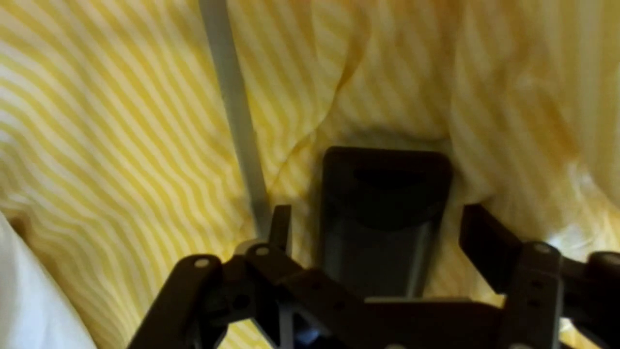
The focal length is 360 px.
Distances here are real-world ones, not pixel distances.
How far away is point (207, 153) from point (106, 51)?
5.4 cm

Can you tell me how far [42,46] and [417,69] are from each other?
14.0cm

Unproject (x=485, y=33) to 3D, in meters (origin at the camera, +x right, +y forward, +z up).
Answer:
(0.059, 0.121, 0.049)

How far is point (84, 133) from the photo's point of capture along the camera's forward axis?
151mm

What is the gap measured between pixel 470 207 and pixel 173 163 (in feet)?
0.434

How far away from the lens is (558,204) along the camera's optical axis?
0.134 meters

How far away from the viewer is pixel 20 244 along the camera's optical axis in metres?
0.148

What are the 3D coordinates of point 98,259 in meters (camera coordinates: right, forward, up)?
(-0.109, 0.182, -0.042)

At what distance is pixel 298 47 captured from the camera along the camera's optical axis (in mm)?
137

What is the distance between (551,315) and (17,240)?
0.189 meters

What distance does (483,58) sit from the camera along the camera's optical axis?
0.125 m

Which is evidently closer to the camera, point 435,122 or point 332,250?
point 435,122

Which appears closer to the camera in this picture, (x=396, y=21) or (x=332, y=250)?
(x=396, y=21)

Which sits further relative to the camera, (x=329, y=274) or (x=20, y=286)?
(x=329, y=274)

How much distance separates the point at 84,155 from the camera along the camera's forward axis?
0.510 ft

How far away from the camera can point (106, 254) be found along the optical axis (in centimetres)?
18.1

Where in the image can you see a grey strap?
[235, 97]

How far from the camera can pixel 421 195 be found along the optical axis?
0.499 feet
